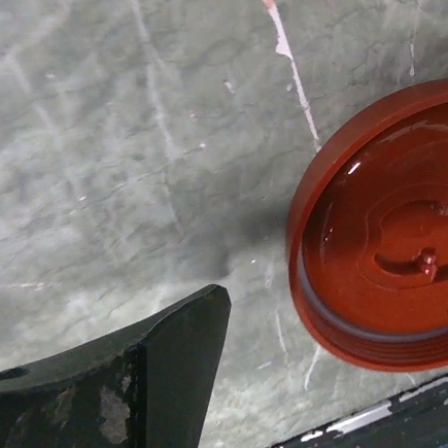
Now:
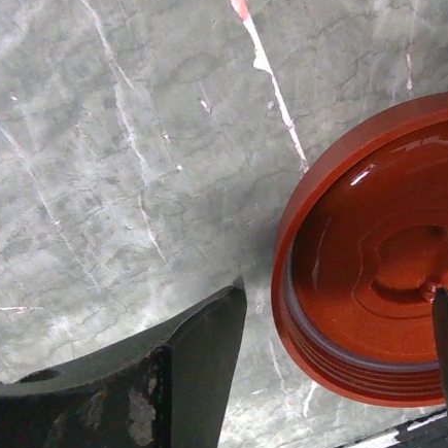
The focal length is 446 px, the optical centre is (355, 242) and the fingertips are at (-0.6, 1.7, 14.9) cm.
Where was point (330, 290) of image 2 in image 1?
[336, 265]
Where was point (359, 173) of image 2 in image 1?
[368, 151]
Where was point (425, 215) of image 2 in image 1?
[423, 191]
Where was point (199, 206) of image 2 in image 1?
[218, 182]
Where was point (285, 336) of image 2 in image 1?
[298, 306]
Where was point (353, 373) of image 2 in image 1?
[358, 343]
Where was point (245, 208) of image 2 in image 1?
[261, 184]
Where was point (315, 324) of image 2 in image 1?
[322, 297]
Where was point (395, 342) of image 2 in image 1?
[397, 312]
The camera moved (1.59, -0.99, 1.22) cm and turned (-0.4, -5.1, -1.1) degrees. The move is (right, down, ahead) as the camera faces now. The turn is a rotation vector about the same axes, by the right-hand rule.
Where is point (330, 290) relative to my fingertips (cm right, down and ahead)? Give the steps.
In image 1: (336, 265)
Lens distortion: small
Corrected for the turn = (336, 265) rotated by (0.4, 5.1, 1.1) degrees = (375, 262)
Parallax in x = 375 - 330 = 45 px
Pixels from centre = 375 - 355 = 20 px
Depth = (focal length × move right - pixels from centre × move ahead) / parallax = (446 × 1.59 - 20 × 1.22) / 45 = (709.14 - 24.4) / 45 = 684.74 / 45 = 15.2 cm
Right of the camera = (x - centre x) × depth / focal length = (330 - 355) × 15.2 / 446 = -0.9 cm
Down from the camera = (y - centre y) × depth / focal length = (290 - 242) × 15.2 / 446 = 1.6 cm
From the fingertips = (right, down, depth) - fingertips = (-0.9, 1.6, 15.2) - (-0.6, 1.7, 14.9) = (-0.3, -0.1, 0.3) cm
Between the fingers? yes
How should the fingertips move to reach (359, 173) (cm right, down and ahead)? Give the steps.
In image 1: (368, 151)
Lens distortion: small
Corrected for the turn = (368, 151) rotated by (0.4, 5.1, 1.1) degrees = (410, 148)
Parallax in x = 410 - 359 = 51 px
Pixels from centre = 410 - 355 = 55 px
Depth = (focal length × move right - pixels from centre × move ahead) / parallax = (446 × 1.59 - 55 × 1.22) / 51 = (709.14 - 67.1) / 51 = 642.04 / 51 = 12.6 cm
Right of the camera = (x - centre x) × depth / focal length = (359 - 355) × 12.6 / 446 = 0.1 cm
Down from the camera = (y - centre y) × depth / focal length = (173 - 242) × 12.6 / 446 = -1.9 cm
From the fingertips = (right, down, depth) - fingertips = (0.1, -1.9, 12.6) - (-0.6, 1.7, 14.9) = (0.7, -3.6, -2.3) cm
Between the fingers? no
